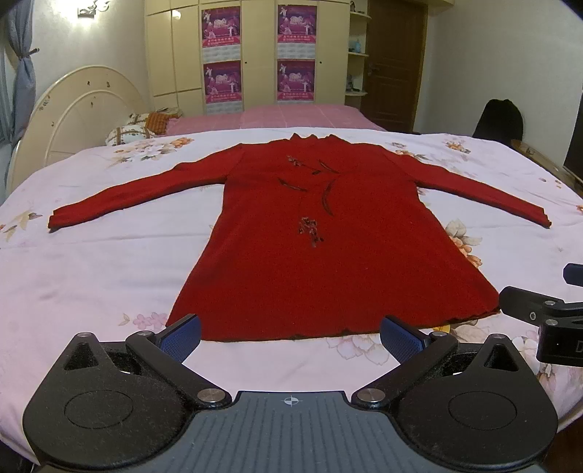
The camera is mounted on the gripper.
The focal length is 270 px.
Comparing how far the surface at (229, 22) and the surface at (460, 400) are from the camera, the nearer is the surface at (460, 400).
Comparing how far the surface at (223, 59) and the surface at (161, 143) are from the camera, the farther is the surface at (223, 59).
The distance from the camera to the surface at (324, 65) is 2.3 m.
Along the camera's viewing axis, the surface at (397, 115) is 3.2 m out.
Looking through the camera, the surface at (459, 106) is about 2.4 m away.
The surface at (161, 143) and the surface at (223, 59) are 2.2 m apart.
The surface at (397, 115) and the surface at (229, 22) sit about 2.5 m from each other.
